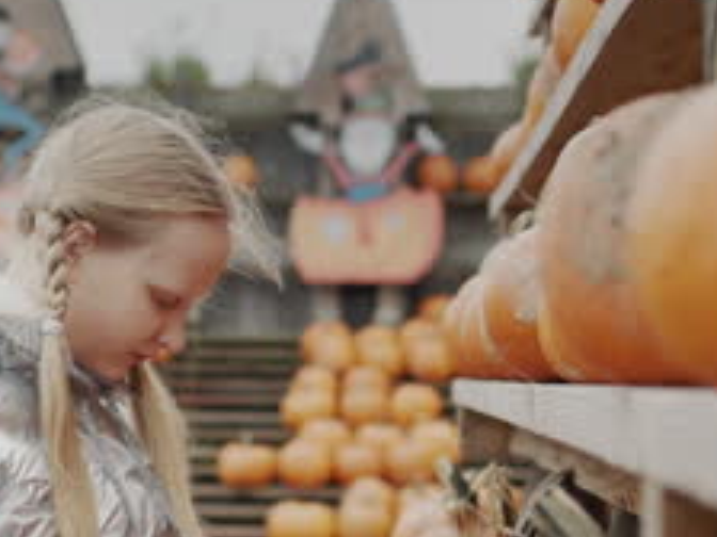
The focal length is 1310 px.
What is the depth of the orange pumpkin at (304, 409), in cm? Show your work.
Edges: (279, 412), (336, 403)
True span ~ 34.8 cm
Span in pixels = sqrt((336 - 279)**2 + (412 - 403)**2) = 58 px
Depth = focal length * true span / span in pixels = 1310 * 34.8 / 58 = 786.0 cm
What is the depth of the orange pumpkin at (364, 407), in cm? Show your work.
Edges: (339, 407), (389, 407)
True span ~ 30.1 cm
Span in pixels = 389 - 339 = 50 px
Depth = focal length * true span / span in pixels = 1310 * 30.1 / 50 = 788.6 cm
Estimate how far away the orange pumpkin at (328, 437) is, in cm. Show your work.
Edges: (307, 422), (348, 442)
True span ~ 26.6 cm
Span in pixels = sqrt((348 - 307)**2 + (442 - 422)**2) = 46 px
Depth = focal length * true span / span in pixels = 1310 * 26.6 / 46 = 757.5 cm
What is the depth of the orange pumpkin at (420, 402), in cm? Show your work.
Edges: (390, 404), (444, 404)
True span ~ 32.4 cm
Span in pixels = 444 - 390 = 54 px
Depth = focal length * true span / span in pixels = 1310 * 32.4 / 54 = 786.0 cm
